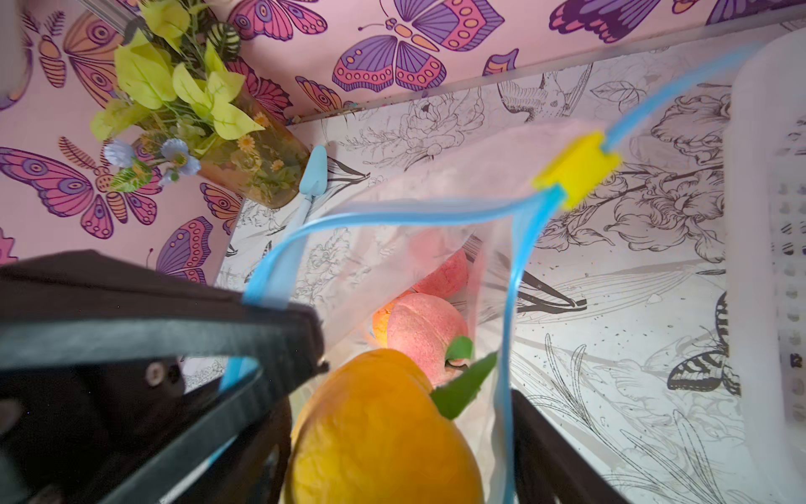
fingertips—the orange-yellow peach at <385, 432> distance in m?
-> 0.020 m
